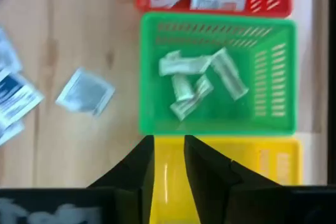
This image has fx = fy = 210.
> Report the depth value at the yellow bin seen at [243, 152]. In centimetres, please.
The yellow bin seen at [243, 152] sits about 24.5 cm away.
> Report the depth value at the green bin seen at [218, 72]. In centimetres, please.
The green bin seen at [218, 72] sits about 24.5 cm away.
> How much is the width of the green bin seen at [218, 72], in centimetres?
Probably around 15.0 cm.
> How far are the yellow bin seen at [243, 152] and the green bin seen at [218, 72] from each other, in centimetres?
Straight line: 10.2 cm.
